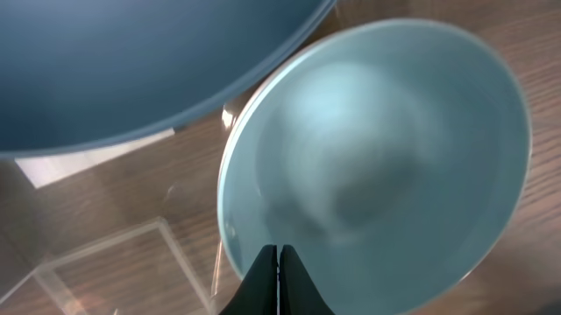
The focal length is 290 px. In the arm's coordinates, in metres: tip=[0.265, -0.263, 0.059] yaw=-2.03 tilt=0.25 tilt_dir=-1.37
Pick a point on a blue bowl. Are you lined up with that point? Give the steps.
Blue bowl: at (377, 154)
Where the gripper would land: (259, 194)
Offset right in the picture ≈ 0.067 m
Offset up in the picture ≈ 0.016 m
Picture right, in the arm's axes = (cos(yaw), sin(yaw)) = (cos(-2.03), sin(-2.03)) = (-0.443, -0.896)
Picture up, in the arm's axes = (-sin(yaw), cos(yaw)) = (0.896, -0.443)
Move = offset right · picture right + offset up · picture up = 0.067 · (-0.443, -0.896) + 0.016 · (0.896, -0.443) = (-0.015, -0.067) m
New position = tip + move = (0.265, -0.263) + (-0.015, -0.067) = (0.250, -0.330) m
Distance to move = √((-0.015)² + (-0.067)²) = 0.069 m
Lined up (within 0.02 m)? 0.069 ≥ 0.02, so no
